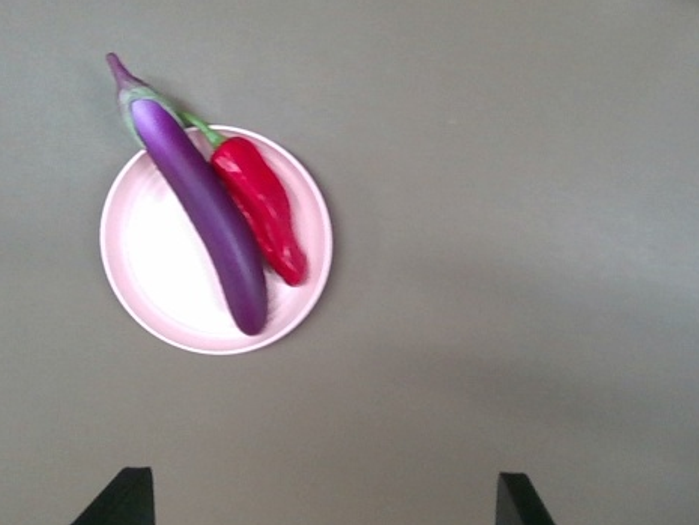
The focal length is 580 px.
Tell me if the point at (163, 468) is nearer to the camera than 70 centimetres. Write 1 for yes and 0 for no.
1
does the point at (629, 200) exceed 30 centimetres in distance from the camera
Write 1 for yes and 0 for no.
1
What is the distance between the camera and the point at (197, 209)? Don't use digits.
Forty-eight centimetres.
